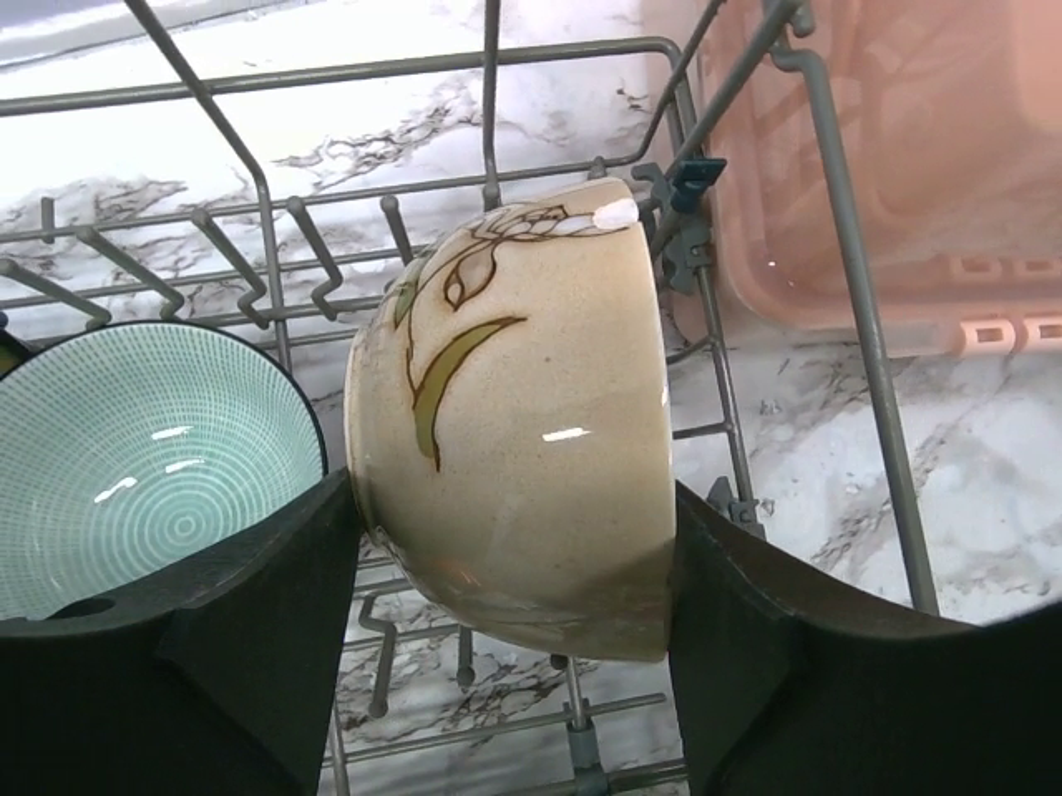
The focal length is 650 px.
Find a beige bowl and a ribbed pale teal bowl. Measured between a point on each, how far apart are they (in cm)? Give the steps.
Beige bowl: at (510, 423), depth ~ 11.3 cm
Ribbed pale teal bowl: at (156, 438), depth ~ 23.4 cm
Difference in the image plane ~ 13.4 cm
Depth difference = 23.4 - 11.3 = 12.1 cm
Straight-line distance = sqrt(difference in the image plane**2 + depth difference**2) = sqrt(13.4**2 + 12.1**2) = 18.1 cm
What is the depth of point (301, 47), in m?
0.301
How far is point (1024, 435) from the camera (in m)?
0.308
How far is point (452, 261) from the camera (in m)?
0.131
